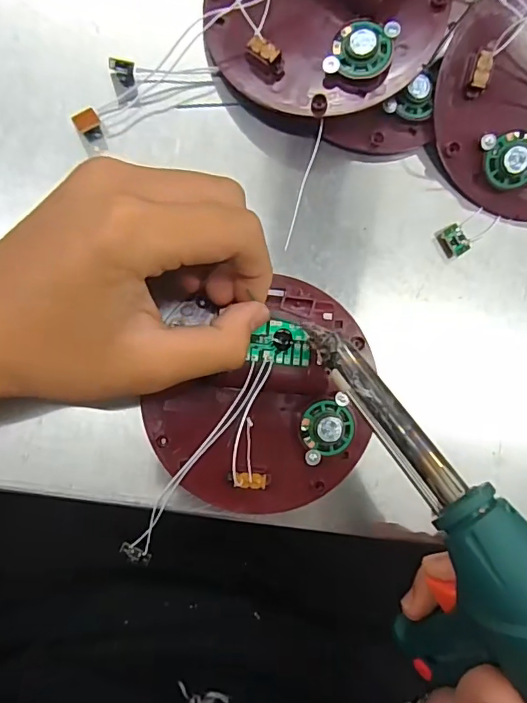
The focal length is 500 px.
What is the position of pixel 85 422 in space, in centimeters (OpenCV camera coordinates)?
(-9.1, 3.6, 25.4)

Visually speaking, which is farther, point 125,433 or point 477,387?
point 477,387

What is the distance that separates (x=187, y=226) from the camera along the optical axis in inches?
6.98

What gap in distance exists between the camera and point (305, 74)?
0.256 m

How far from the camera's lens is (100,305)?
177mm

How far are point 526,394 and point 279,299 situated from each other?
155 mm

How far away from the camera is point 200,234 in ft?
0.595

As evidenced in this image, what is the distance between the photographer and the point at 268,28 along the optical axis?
0.267 metres

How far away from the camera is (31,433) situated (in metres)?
0.249

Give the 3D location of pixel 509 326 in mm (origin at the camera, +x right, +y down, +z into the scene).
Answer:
(138, -14, 285)

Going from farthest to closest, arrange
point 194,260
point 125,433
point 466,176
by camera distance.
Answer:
point 466,176 > point 125,433 > point 194,260

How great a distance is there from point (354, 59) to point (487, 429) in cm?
20.7

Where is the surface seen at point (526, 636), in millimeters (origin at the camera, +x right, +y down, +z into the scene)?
(88, 95, 167)

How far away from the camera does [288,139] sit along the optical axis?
0.281 meters

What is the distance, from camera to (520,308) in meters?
0.288

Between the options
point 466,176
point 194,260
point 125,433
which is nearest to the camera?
point 194,260

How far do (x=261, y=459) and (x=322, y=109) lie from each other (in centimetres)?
17.9

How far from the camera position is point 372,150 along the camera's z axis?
27.7cm

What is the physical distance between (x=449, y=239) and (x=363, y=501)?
0.595ft

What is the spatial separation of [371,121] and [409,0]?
0.198 feet

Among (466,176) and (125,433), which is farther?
(466,176)

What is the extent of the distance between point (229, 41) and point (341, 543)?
33.0 cm

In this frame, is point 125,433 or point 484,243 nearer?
point 125,433
